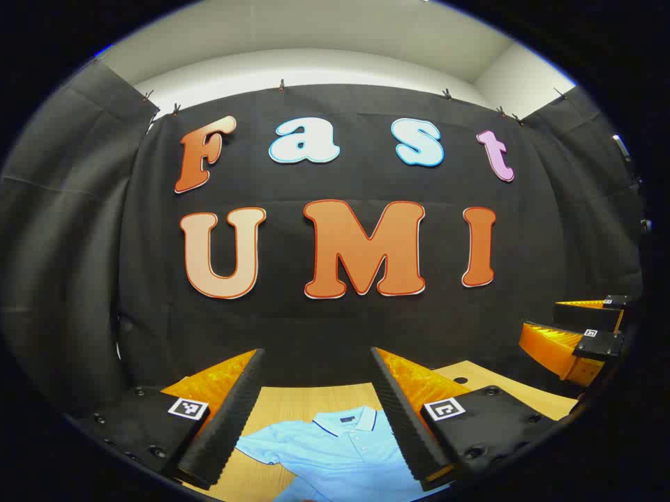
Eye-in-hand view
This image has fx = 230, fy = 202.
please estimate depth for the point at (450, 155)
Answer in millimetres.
719 millimetres
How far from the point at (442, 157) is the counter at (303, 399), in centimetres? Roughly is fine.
108 centimetres
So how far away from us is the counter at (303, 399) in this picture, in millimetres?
561 millimetres
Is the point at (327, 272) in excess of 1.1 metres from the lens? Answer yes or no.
no
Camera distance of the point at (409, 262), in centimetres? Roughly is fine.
67 centimetres
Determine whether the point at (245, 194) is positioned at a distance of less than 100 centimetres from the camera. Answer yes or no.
yes
